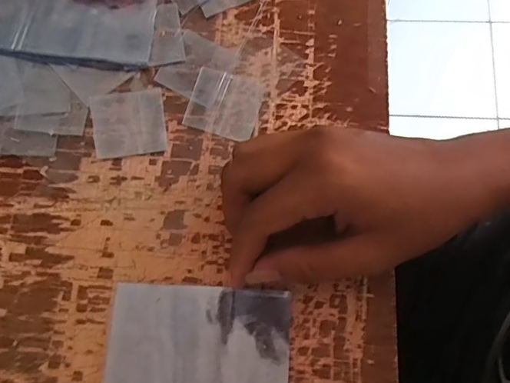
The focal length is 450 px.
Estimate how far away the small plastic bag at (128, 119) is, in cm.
30.4
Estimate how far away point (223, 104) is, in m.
0.31
